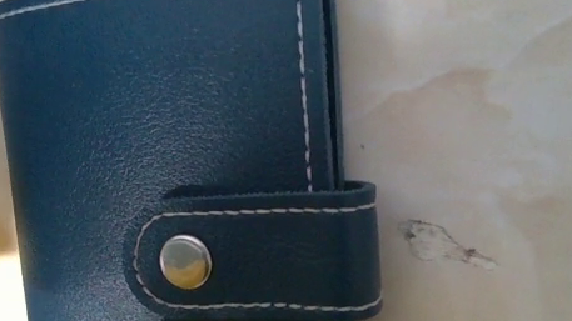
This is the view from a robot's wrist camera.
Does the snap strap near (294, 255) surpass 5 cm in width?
no

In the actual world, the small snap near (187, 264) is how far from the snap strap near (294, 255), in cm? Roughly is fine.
2 cm

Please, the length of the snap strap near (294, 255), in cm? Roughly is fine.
4 cm

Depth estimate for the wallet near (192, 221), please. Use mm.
83 mm

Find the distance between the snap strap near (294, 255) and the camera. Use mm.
78 mm

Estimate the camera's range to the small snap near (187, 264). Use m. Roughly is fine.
0.08 m

